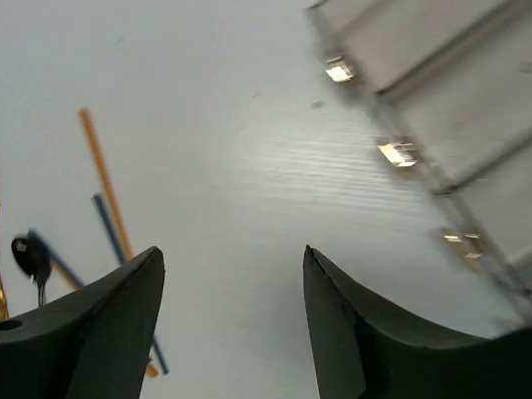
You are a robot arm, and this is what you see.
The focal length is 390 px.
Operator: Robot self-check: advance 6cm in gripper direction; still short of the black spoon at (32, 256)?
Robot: Yes
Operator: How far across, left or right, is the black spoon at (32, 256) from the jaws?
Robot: 21.1cm to the left, roughly.
